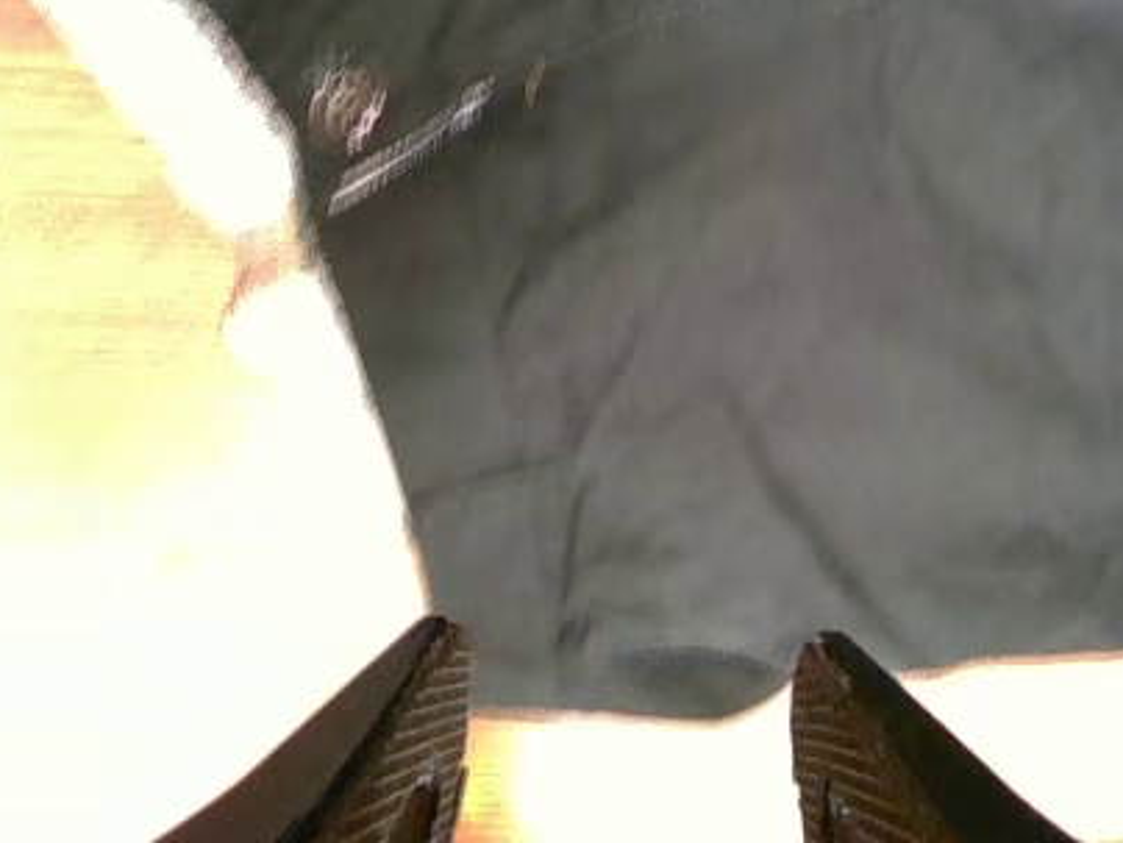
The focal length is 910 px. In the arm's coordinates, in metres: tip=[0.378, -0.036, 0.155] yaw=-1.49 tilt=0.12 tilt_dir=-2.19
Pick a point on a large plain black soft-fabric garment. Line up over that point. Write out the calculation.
Large plain black soft-fabric garment: pixel (940, 310)
Spot straight below the gripper: (579, 157)
Offset right in the image ≈ 0.107 m
Offset up in the image ≈ -0.050 m
Image right, in the arm's axes = (cos(yaw), sin(yaw)) = (cos(-1.49), sin(-1.49)) = (0.081, -0.997)
Image up, in the arm's axes = (-sin(yaw), cos(yaw)) = (0.997, 0.081)
Move = offset right · image right + offset up · image up = 0.107 · (0.081, -0.997) + (-0.050) · (0.997, 0.081) = (-0.041, -0.111) m
New position = tip + move = (0.378, -0.036) + (-0.041, -0.111) = (0.337, -0.147) m
Length of the move = √((-0.041)² + (-0.111)²) = 0.118 m
Lined up before moving (within 0.02 m)? 0.118 ≥ 0.02, so no
